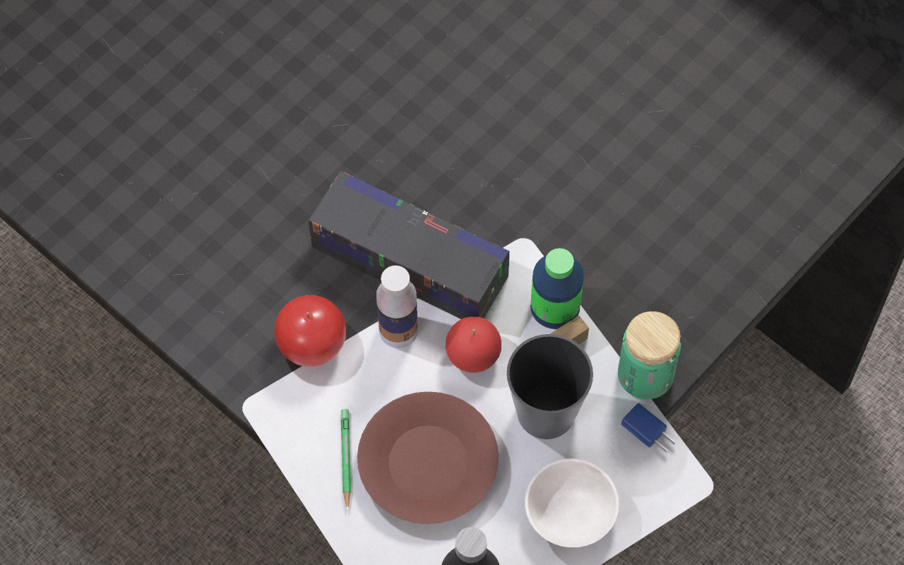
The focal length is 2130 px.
1. Does the plate seen at column 427, row 458 measure wider than 0.1 metres across?
yes
2. the jar seen at column 649, row 355 how wide
around 0.06 metres
